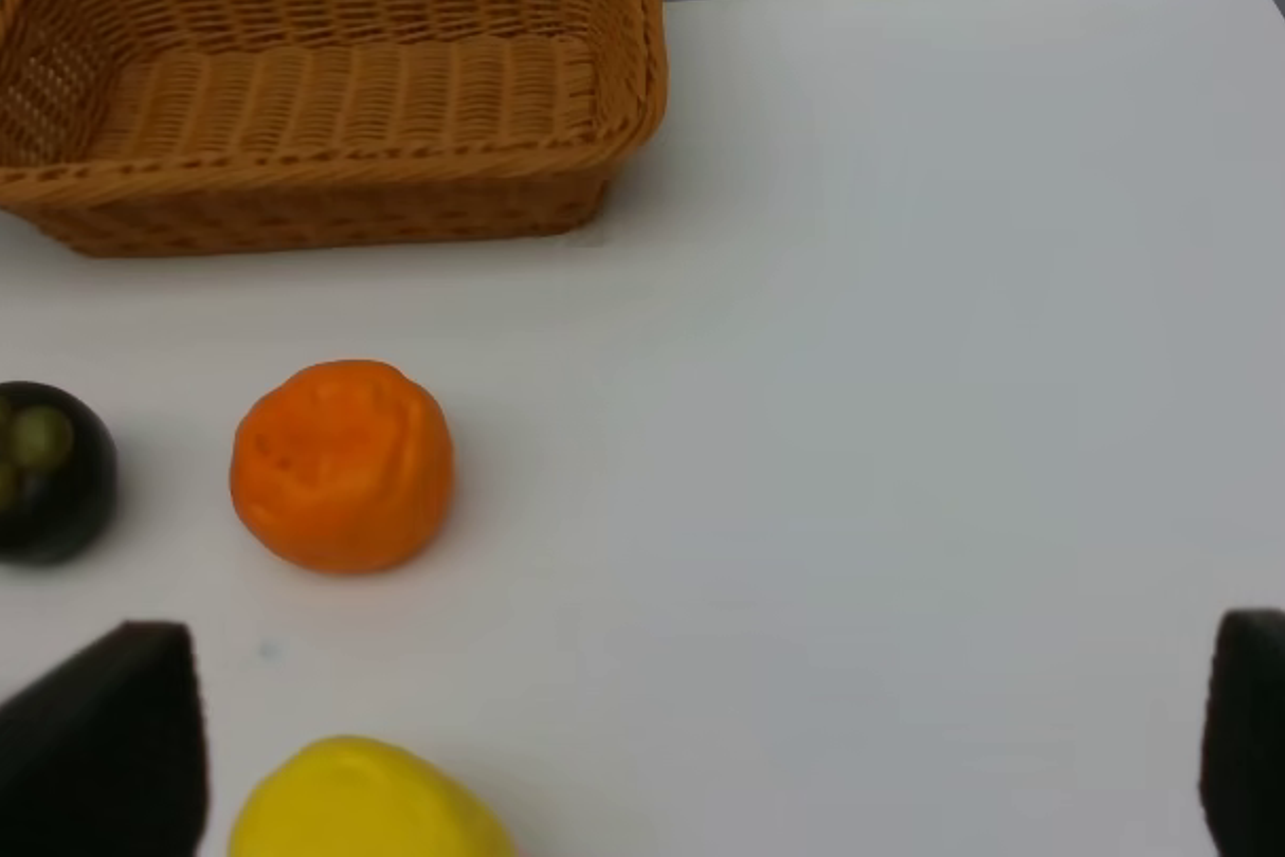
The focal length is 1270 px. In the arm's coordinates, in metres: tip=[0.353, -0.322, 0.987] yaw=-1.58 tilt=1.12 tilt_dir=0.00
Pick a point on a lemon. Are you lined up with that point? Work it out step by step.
Lemon: pixel (354, 794)
Where the gripper would land if it went straight down: below the picture
Gap right in the picture ~ -0.094 m
Gap up in the picture ~ 0.086 m
Picture right, in the arm's axes = (cos(yaw), sin(yaw)) = (cos(-1.58), sin(-1.58)) = (-0.009, -1.000)
Picture up, in the arm's axes = (-sin(yaw), cos(yaw)) = (1.000, -0.009)
Move = gap right * picture right + gap up * picture up = -0.094 * (-0.009, -1.000) + 0.086 * (1.000, -0.009) = (0.087, 0.093) m
New position = tip + move = (0.353, -0.322) + (0.087, 0.093) = (0.440, -0.229) m
Distance to move = sqrt(0.087**2 + 0.093**2) = 0.127 m
Lined up (within 0.02 m)? 0.127 >= 0.02, so no
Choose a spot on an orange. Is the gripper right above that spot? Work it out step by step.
Orange: pixel (344, 456)
Where the gripper would land if it went straight down: below the picture
Gap right in the picture ~ -0.117 m
Gap up in the picture ~ 0.203 m
Picture right, in the arm's axes = (cos(yaw), sin(yaw)) = (cos(-1.58), sin(-1.58)) = (-0.009, -1.000)
Picture up, in the arm's axes = (-sin(yaw), cos(yaw)) = (1.000, -0.009)
Move = gap right * picture right + gap up * picture up = -0.117 * (-0.009, -1.000) + 0.203 * (1.000, -0.009) = (0.204, 0.115) m
New position = tip + move = (0.353, -0.322) + (0.204, 0.115) = (0.557, -0.207) m
Distance to move = sqrt(0.204**2 + 0.115**2) = 0.234 m
Lined up (within 0.02 m)? 0.234 >= 0.02, so no
